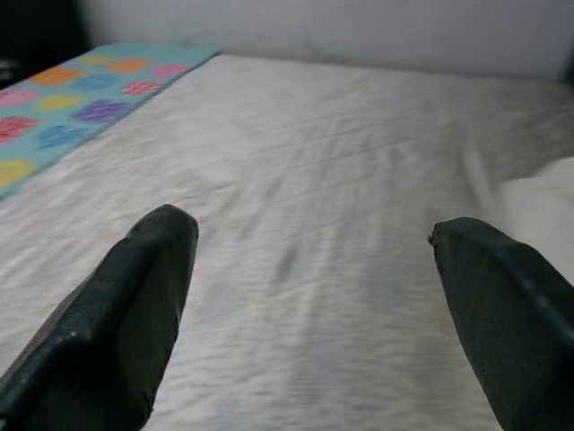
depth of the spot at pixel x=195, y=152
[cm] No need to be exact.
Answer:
Around 87 centimetres.
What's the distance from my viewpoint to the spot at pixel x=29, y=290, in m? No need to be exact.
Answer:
Around 0.56 metres.
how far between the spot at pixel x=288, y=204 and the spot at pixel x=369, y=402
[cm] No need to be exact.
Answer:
Around 38 centimetres.
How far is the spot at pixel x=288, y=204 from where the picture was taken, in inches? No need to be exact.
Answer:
Around 28 inches.
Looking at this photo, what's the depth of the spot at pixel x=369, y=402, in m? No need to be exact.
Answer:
Around 0.42 metres.
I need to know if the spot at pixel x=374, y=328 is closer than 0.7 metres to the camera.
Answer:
Yep.
